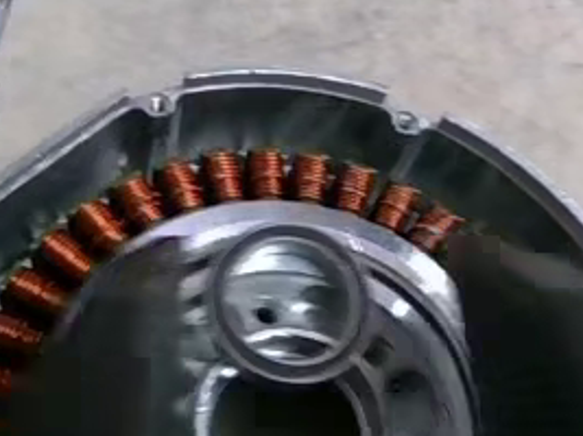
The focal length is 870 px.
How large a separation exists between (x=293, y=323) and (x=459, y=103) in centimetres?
5.9

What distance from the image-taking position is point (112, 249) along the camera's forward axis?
112mm

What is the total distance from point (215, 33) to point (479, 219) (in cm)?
5.5

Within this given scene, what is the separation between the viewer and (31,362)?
0.346 ft

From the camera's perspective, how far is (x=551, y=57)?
157mm

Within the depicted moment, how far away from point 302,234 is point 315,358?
0.016m

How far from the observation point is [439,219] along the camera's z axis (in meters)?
0.118

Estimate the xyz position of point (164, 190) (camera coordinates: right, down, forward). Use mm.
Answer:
(-17, -4, 116)

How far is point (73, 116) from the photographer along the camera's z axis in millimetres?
133

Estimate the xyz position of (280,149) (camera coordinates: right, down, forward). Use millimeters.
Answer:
(-2, -10, 125)

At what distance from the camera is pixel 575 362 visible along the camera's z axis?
2.70 inches

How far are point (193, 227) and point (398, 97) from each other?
0.167 feet

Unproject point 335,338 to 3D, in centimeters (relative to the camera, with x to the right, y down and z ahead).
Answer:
(0.5, 1.5, 10.6)

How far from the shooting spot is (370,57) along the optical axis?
0.149 meters

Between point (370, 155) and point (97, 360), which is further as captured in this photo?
point (370, 155)

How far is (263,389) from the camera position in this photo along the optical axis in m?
0.107

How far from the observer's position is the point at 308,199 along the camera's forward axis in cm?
11.7

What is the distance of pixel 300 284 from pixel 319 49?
0.179 ft

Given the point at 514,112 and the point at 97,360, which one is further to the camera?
the point at 514,112

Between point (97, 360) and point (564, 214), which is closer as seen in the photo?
point (97, 360)

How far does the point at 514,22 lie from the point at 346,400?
0.084 metres
